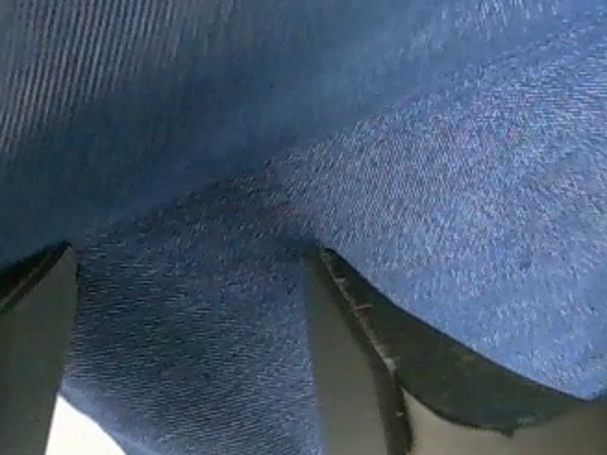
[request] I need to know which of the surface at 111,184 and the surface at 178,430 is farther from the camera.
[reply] The surface at 178,430
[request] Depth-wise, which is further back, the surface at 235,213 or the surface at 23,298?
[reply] The surface at 235,213
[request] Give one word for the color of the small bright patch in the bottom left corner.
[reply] White
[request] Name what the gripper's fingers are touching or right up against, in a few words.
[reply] Blue woven fabric
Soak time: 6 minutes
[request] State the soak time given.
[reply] 6 minutes
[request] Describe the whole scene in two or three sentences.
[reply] Blue fabric with a visible weave fills most of the view, with a fold or layer crossing the upper part. Two grey and black gripper fingers reach in from the lower part of the picture, close to the fabric. A small white area shows at the bottom left.
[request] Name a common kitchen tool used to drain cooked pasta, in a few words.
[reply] A colander
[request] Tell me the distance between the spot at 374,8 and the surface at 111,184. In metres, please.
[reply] 0.058 meters
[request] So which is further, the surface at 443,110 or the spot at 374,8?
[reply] The surface at 443,110
